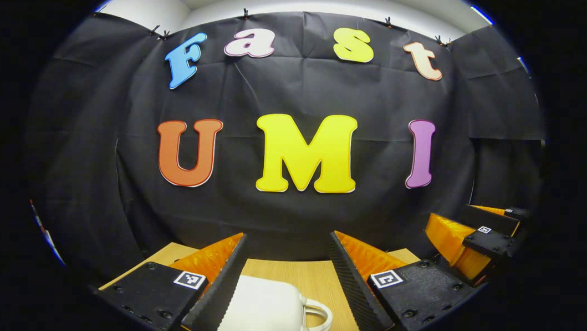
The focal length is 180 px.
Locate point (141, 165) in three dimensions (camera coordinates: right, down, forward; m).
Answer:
(-0.679, 0.008, 0.569)

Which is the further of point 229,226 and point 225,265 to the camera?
point 229,226

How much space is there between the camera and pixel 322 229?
1.944ft

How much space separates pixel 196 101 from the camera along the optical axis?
57.3 cm

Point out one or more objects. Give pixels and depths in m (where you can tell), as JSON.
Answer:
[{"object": "suitcase", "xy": [263, 312]}, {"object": "white loop handle", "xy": [320, 311]}, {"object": "wooden worktop", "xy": [321, 279], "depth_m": 0.492}, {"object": "black cloth wall", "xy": [294, 90], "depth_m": 0.567}]

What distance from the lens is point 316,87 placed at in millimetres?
567

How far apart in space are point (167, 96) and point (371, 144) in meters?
0.87

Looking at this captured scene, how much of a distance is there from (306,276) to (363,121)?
0.66 meters

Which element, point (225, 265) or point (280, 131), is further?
point (280, 131)

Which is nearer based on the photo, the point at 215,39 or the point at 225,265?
the point at 225,265

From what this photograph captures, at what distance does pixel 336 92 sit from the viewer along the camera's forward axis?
56.8 cm

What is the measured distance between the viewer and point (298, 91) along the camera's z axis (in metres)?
0.57

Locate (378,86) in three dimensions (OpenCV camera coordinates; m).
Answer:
(0.339, -0.351, 0.572)

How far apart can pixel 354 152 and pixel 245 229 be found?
1.637ft

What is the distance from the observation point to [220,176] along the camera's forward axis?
58.7cm

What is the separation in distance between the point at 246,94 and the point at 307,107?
0.743 ft

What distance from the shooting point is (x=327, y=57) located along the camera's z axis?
0.57 metres

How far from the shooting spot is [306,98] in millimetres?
568
